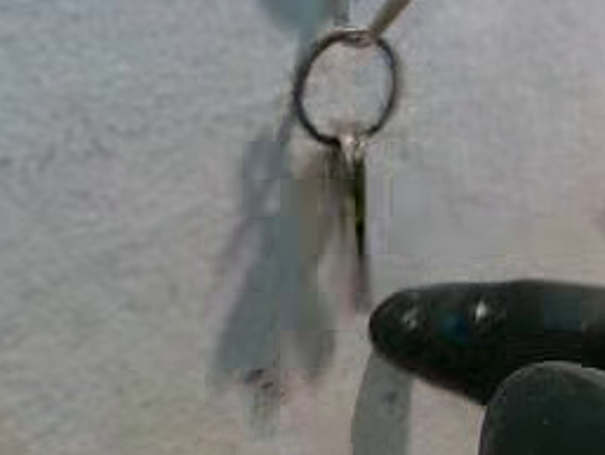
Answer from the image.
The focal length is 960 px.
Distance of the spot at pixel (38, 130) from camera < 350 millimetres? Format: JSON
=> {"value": true}
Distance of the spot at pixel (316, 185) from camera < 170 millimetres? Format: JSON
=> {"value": false}
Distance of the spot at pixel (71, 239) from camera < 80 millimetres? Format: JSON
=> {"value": false}
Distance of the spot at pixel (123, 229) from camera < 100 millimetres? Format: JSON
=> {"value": false}
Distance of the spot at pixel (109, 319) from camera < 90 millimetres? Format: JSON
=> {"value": false}
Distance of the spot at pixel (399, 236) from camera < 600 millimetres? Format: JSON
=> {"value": true}
